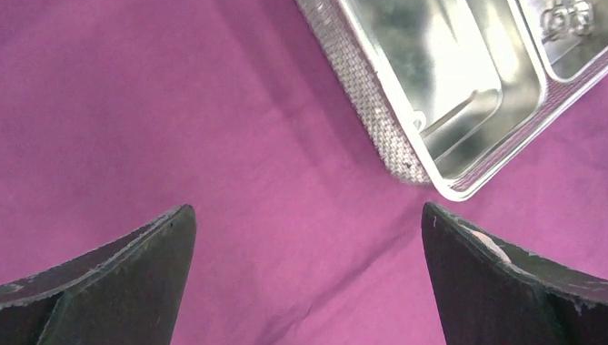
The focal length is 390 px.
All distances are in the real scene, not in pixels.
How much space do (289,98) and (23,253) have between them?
207 millimetres

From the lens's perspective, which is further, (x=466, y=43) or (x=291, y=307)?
(x=466, y=43)

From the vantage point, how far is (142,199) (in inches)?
10.76

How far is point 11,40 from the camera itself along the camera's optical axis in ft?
0.787

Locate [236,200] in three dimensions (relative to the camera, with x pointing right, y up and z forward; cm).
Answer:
(-5.0, -2.1, 29.8)

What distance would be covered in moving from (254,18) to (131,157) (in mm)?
136

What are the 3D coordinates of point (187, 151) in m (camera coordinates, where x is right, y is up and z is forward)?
(-0.083, 0.015, 0.283)

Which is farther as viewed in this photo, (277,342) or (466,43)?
(466,43)

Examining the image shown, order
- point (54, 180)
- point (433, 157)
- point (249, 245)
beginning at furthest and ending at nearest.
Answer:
point (433, 157), point (249, 245), point (54, 180)

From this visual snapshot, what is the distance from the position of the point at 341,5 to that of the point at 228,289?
21.7 cm

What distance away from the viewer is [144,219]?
27.4 cm

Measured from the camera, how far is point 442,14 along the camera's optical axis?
354 mm

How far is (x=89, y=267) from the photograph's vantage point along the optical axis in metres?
0.088

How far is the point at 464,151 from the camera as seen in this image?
36.2cm

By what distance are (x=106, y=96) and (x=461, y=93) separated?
11.86 inches

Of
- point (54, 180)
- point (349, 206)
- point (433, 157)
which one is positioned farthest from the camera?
point (433, 157)

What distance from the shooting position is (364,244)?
342mm

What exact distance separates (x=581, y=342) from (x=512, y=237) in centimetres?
39.3

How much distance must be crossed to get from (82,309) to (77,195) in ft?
0.691

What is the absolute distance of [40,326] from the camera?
0.065 meters

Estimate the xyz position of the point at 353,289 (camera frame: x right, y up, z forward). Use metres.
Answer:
(0.042, -0.101, 0.340)

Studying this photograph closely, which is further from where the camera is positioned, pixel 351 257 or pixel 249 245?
pixel 351 257

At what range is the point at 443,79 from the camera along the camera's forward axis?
359mm
